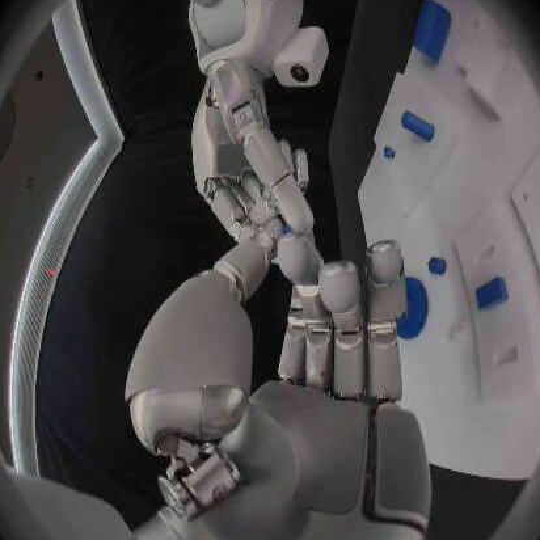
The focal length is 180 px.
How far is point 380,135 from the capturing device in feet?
0.792

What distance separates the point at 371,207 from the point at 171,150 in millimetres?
1175

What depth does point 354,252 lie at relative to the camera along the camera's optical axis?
414 millimetres

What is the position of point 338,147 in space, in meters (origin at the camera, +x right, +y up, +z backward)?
(0.256, 0.373, -0.579)

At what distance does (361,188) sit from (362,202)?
0.031 meters

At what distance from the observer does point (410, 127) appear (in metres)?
0.128

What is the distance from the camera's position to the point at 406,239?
19.6cm

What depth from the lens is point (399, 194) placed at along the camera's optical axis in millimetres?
212

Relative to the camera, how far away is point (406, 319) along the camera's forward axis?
0.165m

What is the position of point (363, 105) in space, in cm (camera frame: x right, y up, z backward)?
(23.0, 33.2, -33.3)

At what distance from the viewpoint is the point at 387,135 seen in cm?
22.1

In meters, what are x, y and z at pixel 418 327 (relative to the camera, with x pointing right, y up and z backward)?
(0.165, -0.049, -0.149)

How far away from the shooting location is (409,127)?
0.128m

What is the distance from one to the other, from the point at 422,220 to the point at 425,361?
0.133 metres

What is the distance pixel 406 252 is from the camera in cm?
19.7
